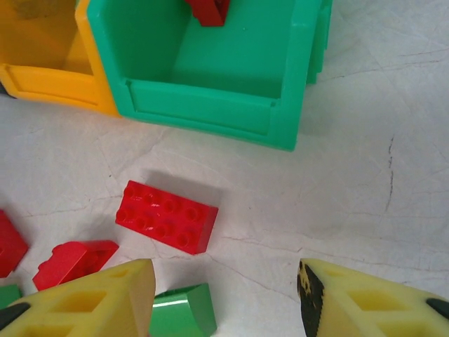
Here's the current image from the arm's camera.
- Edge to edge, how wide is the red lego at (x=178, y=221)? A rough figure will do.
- approx. 3 centimeters
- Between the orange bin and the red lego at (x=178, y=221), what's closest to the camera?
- the red lego
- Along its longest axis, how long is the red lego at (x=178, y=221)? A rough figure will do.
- approx. 7 centimeters
